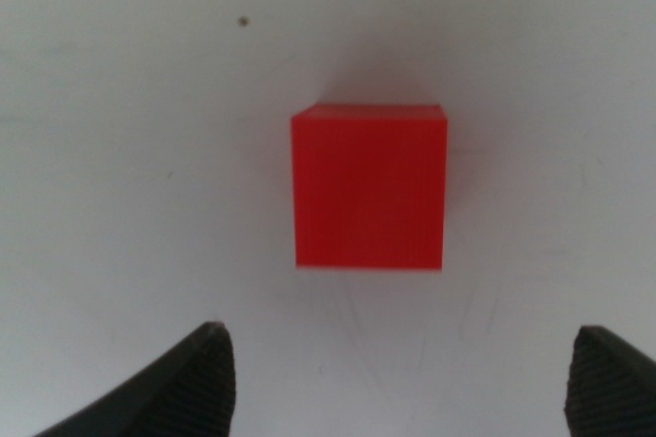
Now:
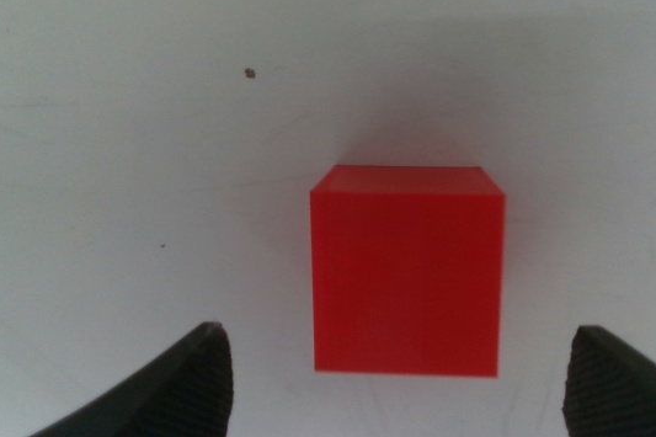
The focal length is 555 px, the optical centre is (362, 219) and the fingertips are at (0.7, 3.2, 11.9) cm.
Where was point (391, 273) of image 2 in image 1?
[355, 186]
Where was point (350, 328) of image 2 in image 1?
[322, 231]
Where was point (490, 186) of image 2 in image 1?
[442, 118]
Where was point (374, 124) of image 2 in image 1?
[349, 67]
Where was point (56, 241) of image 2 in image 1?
[77, 173]
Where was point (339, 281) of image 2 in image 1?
[313, 192]
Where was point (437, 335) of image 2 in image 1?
[393, 236]
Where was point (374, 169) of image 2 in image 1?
[349, 106]
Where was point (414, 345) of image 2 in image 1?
[374, 244]
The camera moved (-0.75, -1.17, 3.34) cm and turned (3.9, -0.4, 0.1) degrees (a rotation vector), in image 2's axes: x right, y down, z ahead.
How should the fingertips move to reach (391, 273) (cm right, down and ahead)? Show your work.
Same point in image 1: (355, 186)
Lens distortion: small
Corrected for the turn = (355, 186) rotated by (-3.9, 0.4, -0.1) degrees = (359, 224)
Disparity in y = 224 - 273 = -49 px
Pixels from centre = 224 - 219 = 5 px
Depth = (focal length * move down - pixels from centre * move ahead) / disparity = (555 * (-1.17) - 5 * 3.34) / (-49) = (-649.35 - 16.7) / (-49) = -666.05 / (-49) = 13.6 cm
Right of the camera = (x - centre x) * depth / focal length = (391 - 362) * 13.6 / 555 = 0.7 cm
Down from the camera = (y - centre y) * depth / focal length = (273 - 219) * 13.6 / 555 = 1.3 cm
From the fingertips = (right, down, depth) - fingertips = (0.7, 1.3, 13.6) - (0.7, 3.2, 11.9) = (0.0, -1.9, 1.7) cm
Between the fingers? no
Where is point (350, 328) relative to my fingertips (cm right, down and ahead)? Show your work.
Same point in image 1: (322, 231)
Lens distortion: small
Corrected for the turn = (322, 231) rotated by (-3.9, 0.4, -0.1) degrees = (326, 269)
Disparity in y = 269 - 328 = -59 px
Pixels from centre = 269 - 219 = 50 px
Depth = (focal length * move down - pixels from centre * move ahead) / disparity = (555 * (-1.17) - 50 * 3.34) / (-59) = (-649.35 - 167) / (-59) = -816.35 / (-59) = 13.8 cm
Right of the camera = (x - centre x) * depth / focal length = (350 - 362) * 13.8 / 555 = -0.3 cm
Down from the camera = (y - centre y) * depth / focal length = (328 - 219) * 13.8 / 555 = 2.7 cm
From the fingertips = (right, down, depth) - fingertips = (-0.3, 2.7, 13.8) - (0.7, 3.2, 11.9) = (-1.0, -0.5, 1.9) cm
Between the fingers? no
